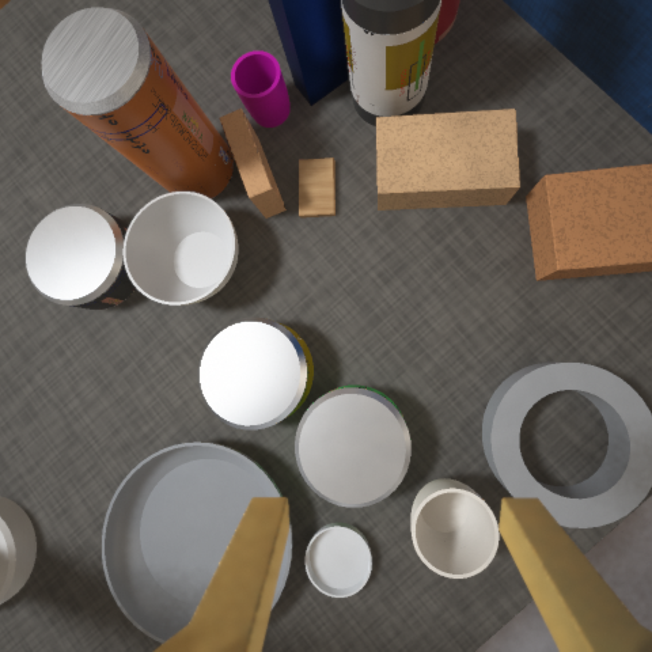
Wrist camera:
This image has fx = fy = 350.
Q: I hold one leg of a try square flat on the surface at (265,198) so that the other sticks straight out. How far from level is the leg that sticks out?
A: Roughly 1 deg
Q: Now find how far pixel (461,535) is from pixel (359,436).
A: Roughly 4 inches
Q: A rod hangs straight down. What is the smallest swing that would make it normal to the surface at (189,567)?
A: Roughly 0 deg
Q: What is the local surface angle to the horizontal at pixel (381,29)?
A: Roughly 90 deg
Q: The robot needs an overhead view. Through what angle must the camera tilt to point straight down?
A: Roughly 10 deg
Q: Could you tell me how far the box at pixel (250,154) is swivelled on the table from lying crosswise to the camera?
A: Roughly 69 deg
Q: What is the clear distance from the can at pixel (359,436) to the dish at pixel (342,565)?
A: Roughly 1 inch
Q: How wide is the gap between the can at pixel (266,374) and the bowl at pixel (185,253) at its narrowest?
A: Roughly 1 inch
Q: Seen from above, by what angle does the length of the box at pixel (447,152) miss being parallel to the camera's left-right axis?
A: Roughly 0 deg
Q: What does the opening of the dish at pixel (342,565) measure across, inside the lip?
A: Roughly 2 inches
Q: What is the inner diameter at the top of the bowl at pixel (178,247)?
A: Roughly 3 inches
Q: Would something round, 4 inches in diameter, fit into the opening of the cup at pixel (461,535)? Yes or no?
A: No
